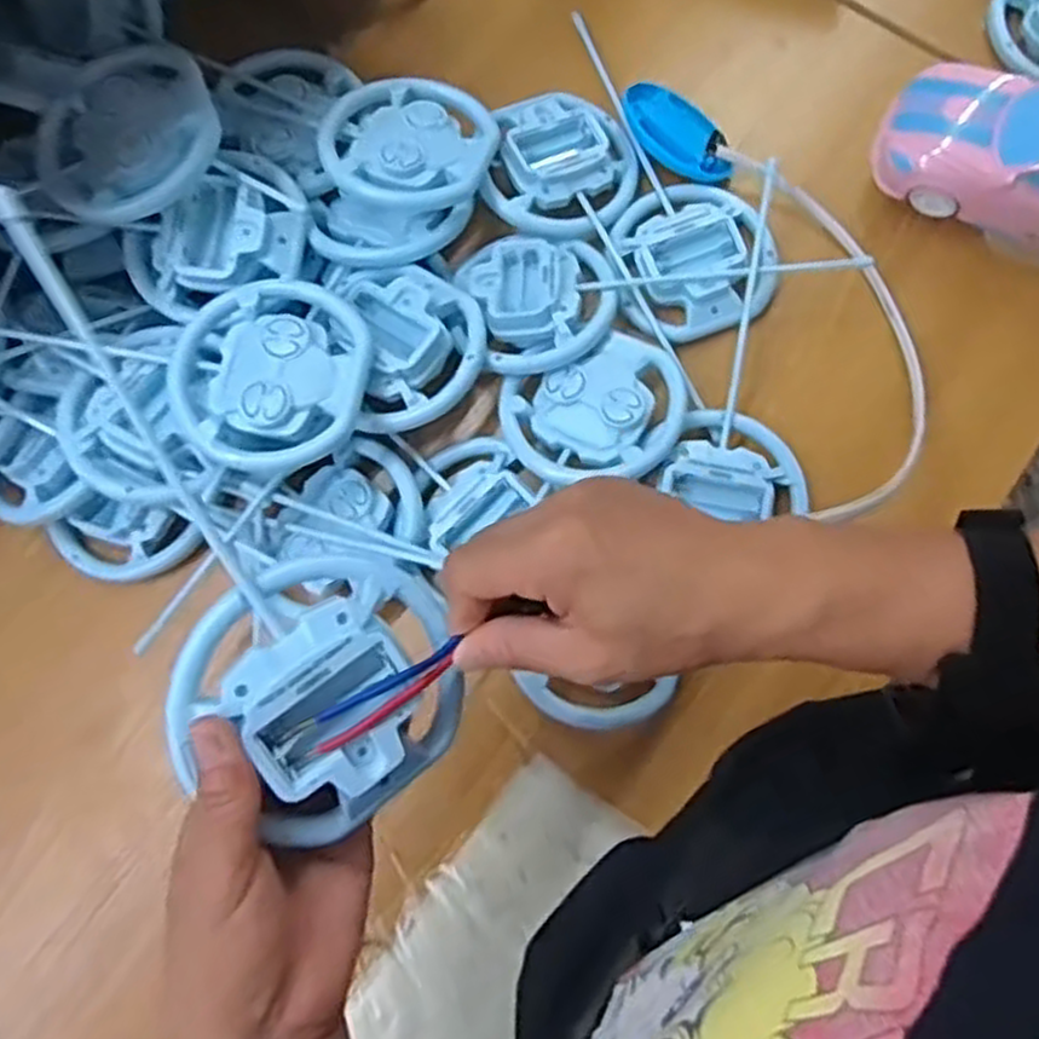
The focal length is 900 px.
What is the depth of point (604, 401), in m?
0.495
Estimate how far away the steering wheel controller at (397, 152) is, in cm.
52.2
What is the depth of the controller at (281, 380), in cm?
47.1
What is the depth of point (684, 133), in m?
0.550
